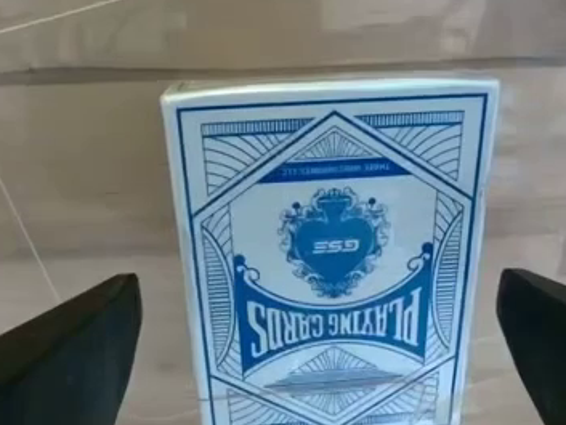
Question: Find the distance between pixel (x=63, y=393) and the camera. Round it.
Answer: About 8 centimeters from the camera.

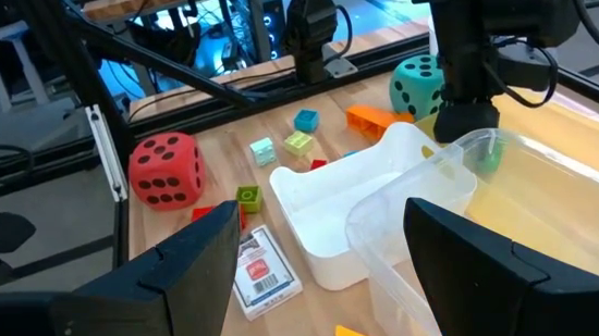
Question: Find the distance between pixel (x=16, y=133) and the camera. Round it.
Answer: About 221 centimeters from the camera.

